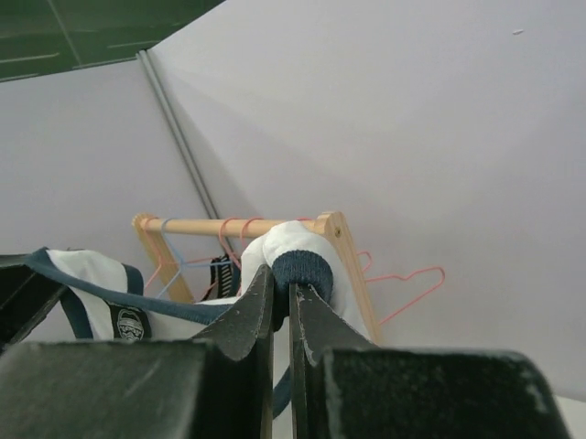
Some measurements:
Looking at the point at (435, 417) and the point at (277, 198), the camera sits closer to the point at (435, 417).
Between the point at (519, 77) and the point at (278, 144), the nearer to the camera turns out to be the point at (519, 77).
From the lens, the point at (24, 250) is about 27.3 inches away.
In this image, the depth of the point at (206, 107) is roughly 36.1 inches.
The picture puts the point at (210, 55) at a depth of 32.6 inches.
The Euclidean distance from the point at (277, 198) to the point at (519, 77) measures 22.6 inches.
